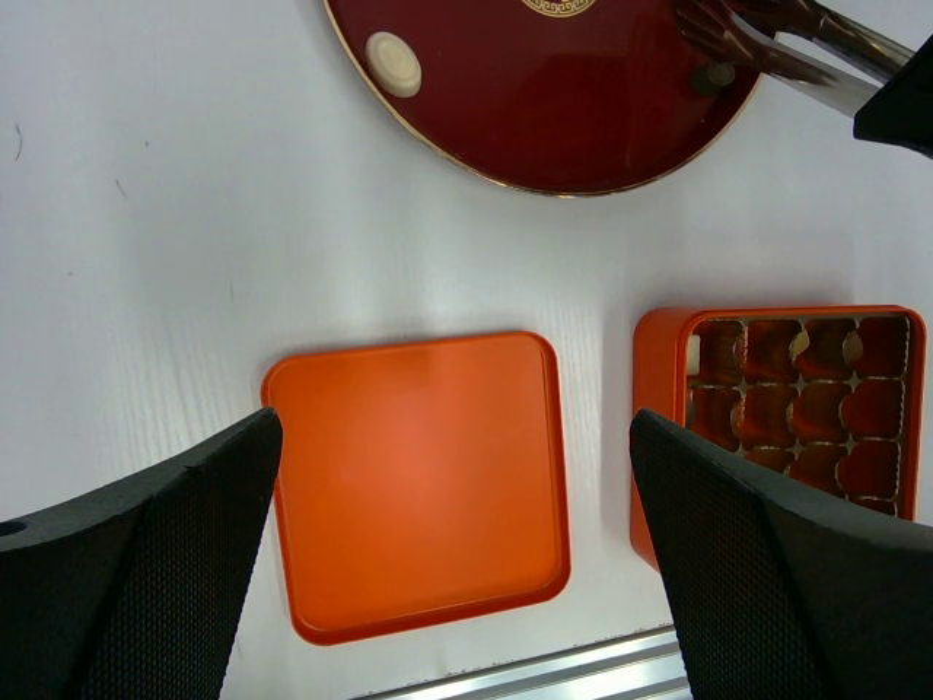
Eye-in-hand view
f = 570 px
**Give the orange lid's coordinates in the camera frame, in cm, with axes x right, y up, z backward.**
(-2.9, -9.0, -37.1)

